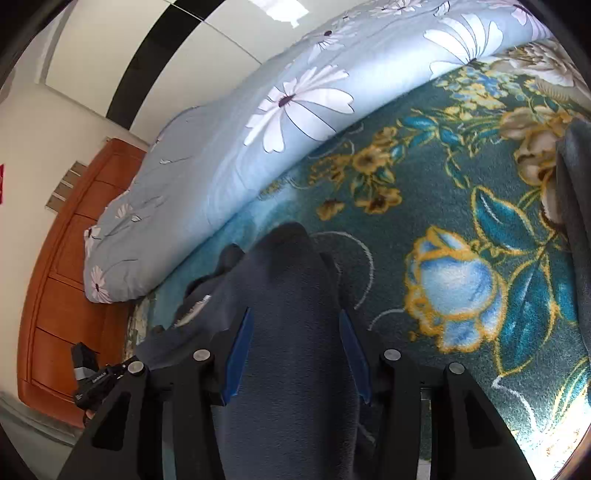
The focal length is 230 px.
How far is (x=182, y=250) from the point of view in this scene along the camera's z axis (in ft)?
1.467

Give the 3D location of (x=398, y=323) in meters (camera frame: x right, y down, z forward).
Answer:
(0.070, 0.047, 0.137)

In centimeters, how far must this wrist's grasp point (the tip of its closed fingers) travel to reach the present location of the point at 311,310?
2.2

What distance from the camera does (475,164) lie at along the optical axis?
0.126 metres

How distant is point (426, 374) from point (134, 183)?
1.208 meters

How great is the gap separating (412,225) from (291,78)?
38.8cm

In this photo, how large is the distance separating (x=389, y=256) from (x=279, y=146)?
20.0cm

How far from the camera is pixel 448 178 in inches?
5.60

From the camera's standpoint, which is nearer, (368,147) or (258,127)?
(368,147)

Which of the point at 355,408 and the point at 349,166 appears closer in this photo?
the point at 355,408

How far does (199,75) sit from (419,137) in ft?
5.081

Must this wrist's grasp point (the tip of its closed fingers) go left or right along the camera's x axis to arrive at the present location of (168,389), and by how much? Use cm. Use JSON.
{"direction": "left", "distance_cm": 4.7}

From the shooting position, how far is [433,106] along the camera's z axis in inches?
6.69

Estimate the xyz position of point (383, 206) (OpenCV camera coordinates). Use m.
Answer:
(0.076, -0.041, 0.181)

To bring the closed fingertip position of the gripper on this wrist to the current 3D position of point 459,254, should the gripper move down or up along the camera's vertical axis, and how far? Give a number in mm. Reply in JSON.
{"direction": "up", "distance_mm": 36}

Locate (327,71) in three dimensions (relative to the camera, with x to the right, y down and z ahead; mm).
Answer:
(47, -264, 245)

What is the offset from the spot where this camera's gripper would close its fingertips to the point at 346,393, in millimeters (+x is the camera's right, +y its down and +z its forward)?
(30, 46, -15)

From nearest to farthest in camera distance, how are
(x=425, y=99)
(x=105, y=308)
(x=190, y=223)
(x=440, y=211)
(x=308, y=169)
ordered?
(x=440, y=211), (x=425, y=99), (x=308, y=169), (x=190, y=223), (x=105, y=308)

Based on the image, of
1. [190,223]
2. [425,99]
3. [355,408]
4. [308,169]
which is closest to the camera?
[355,408]

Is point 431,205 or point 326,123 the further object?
point 326,123

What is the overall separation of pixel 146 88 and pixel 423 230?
1843 mm

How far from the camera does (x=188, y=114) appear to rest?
3.400 feet

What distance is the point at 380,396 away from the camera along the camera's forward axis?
0.063 meters

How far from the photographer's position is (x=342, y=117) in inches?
9.07

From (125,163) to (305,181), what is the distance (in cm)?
149.4

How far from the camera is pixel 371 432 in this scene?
114mm

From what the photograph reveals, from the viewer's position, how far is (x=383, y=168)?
0.195 metres
